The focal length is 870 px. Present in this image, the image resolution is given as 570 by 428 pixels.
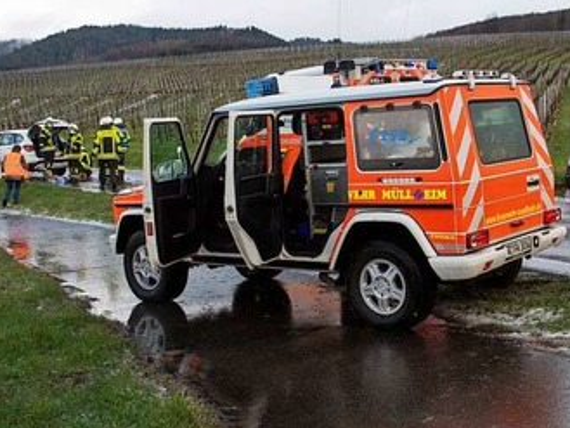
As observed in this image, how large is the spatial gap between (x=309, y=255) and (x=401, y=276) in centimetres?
114

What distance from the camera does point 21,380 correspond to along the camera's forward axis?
7.05m

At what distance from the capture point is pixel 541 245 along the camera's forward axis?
8.24m

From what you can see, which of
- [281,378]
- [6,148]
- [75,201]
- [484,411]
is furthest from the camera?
[6,148]

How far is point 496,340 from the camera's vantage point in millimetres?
7229

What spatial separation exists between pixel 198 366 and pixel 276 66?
6767 centimetres

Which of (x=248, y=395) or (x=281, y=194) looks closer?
(x=248, y=395)

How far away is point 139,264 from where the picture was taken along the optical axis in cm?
994

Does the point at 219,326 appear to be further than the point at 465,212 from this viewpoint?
Yes

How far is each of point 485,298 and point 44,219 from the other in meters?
12.4

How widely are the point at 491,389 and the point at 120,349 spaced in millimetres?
3402

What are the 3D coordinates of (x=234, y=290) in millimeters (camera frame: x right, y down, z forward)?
(-575, 881, 10250)

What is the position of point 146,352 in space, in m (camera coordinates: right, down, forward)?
(-1.22, 1.23, 7.94)

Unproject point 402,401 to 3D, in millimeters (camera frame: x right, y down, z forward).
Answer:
(817, 1290, 6039)

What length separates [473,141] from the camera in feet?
24.3

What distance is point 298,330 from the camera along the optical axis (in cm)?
826

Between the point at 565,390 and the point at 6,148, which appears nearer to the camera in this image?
the point at 565,390

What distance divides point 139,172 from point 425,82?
2051cm

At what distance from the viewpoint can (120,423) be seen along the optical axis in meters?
5.85

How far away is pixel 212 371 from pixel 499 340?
7.85ft

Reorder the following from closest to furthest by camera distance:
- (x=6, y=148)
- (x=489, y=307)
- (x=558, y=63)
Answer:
(x=489, y=307) → (x=6, y=148) → (x=558, y=63)

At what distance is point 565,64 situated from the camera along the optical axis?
57.9m

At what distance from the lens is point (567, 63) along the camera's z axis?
59462 millimetres
